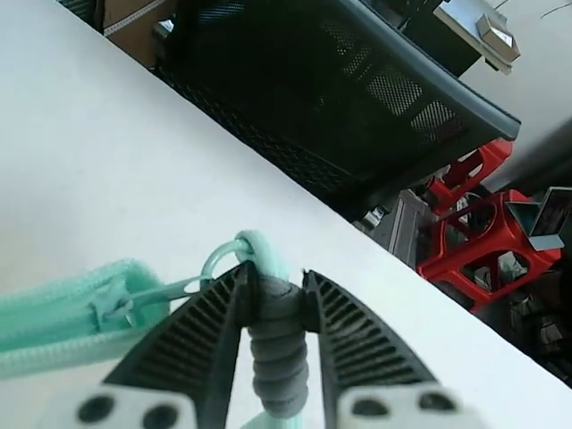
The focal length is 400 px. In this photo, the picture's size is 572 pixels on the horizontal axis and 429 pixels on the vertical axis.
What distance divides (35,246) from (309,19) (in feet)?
1.136

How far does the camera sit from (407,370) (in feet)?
0.291

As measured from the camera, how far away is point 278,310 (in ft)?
0.430

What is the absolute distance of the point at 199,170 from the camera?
368mm

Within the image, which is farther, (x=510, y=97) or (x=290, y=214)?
(x=510, y=97)

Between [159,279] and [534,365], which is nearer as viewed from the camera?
[159,279]

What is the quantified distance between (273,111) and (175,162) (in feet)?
0.843

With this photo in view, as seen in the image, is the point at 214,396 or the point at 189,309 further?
the point at 189,309

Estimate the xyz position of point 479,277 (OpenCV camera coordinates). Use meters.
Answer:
(0.710, 0.242, 1.563)

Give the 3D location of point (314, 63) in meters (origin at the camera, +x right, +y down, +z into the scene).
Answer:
(0.023, -0.186, 0.498)

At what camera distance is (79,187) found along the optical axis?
30.8 centimetres

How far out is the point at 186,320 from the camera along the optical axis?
10.6cm

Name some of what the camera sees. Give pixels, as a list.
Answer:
- thick looped cord (278, 349)
- small metal zip slider (112, 299)

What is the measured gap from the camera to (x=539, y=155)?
1.820 meters

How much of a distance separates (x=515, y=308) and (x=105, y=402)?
5.951 feet

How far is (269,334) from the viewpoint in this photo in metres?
0.132

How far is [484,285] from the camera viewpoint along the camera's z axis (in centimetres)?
153.5

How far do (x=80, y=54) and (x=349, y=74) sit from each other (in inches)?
11.46
